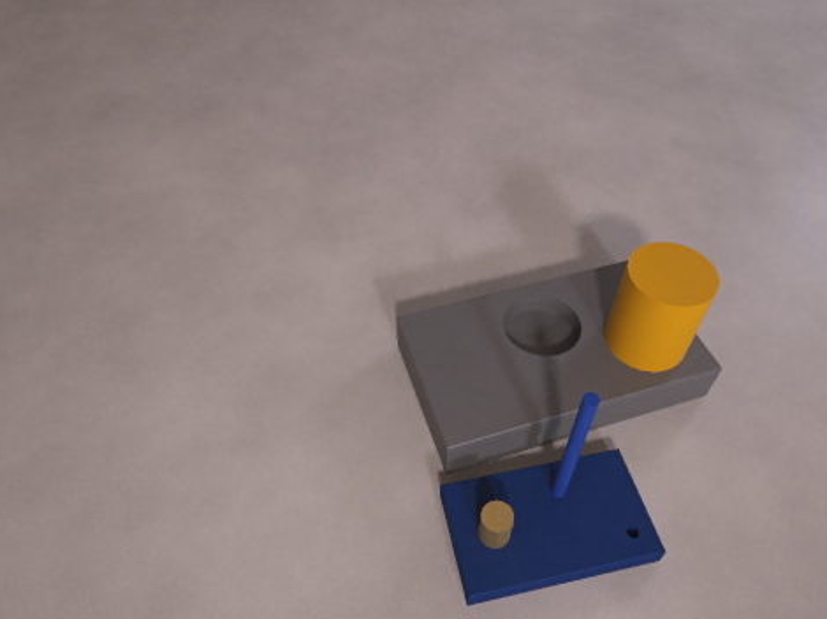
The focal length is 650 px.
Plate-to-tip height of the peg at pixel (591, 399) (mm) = 60
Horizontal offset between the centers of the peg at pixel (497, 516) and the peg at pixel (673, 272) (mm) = 99
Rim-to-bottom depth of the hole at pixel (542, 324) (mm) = 10
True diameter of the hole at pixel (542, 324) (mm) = 32
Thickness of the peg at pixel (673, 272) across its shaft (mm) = 32
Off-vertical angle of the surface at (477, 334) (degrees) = 90
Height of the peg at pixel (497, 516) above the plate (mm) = 14
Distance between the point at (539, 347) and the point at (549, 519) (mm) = 74
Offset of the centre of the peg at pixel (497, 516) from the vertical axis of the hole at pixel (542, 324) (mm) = 86
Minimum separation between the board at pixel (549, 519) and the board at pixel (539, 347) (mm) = 8
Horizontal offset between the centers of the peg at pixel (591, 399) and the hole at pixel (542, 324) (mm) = 67
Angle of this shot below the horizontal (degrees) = 50
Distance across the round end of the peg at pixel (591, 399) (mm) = 5
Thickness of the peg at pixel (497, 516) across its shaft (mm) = 11
